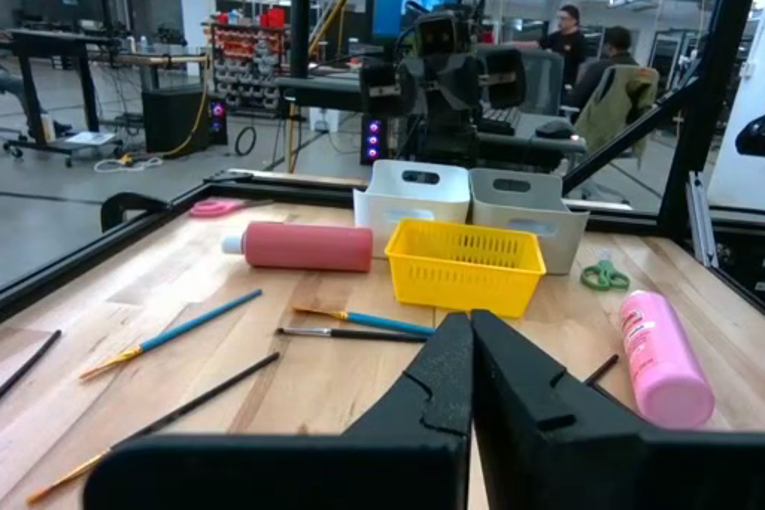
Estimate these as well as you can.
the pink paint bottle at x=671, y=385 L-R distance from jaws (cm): right 15.7
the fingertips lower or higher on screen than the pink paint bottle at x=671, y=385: higher
